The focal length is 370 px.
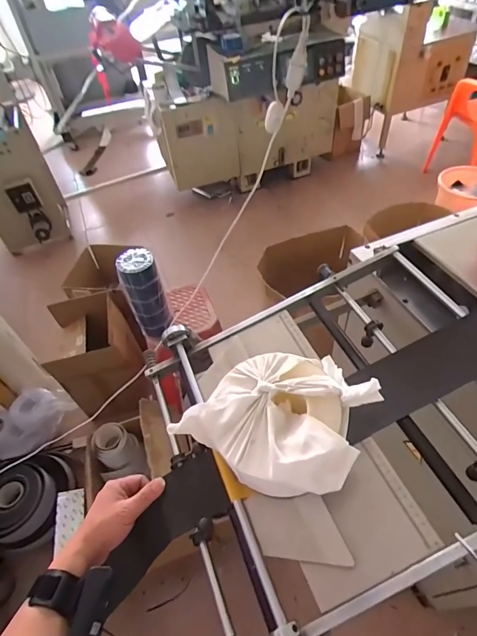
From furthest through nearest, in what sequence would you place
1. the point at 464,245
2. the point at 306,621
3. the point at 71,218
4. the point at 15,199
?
the point at 71,218 → the point at 15,199 → the point at 464,245 → the point at 306,621

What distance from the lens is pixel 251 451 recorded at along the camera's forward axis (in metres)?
0.400

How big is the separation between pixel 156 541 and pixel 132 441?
0.778 m

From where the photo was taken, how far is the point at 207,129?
214.0 centimetres

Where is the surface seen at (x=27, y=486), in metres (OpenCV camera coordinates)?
(-0.720, 0.576, 1.255)

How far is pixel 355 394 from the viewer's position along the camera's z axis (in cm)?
41.0

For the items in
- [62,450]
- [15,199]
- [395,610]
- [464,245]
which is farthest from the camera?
[15,199]

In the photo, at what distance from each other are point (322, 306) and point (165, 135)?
1.946m

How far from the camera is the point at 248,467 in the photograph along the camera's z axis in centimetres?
39.0

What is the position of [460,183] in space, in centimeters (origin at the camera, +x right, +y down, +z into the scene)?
(122.8, -74.3, 203.2)

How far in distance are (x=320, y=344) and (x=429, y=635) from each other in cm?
97.5

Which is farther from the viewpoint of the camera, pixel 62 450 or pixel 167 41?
pixel 167 41

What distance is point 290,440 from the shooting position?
39.4 cm

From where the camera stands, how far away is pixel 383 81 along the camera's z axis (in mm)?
2383

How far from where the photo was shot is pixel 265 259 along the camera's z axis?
1.360 m

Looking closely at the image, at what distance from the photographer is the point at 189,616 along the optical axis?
1163 mm

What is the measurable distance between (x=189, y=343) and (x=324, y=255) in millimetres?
953

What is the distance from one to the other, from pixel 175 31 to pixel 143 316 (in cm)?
177.3

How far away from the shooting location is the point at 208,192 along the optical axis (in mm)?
2415

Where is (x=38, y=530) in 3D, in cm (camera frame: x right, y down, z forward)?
(-69.0, 73.4, 126.9)

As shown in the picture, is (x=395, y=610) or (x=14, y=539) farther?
(x=14, y=539)

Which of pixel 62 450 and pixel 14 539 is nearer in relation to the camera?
pixel 14 539

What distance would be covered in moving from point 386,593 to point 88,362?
124.2 centimetres
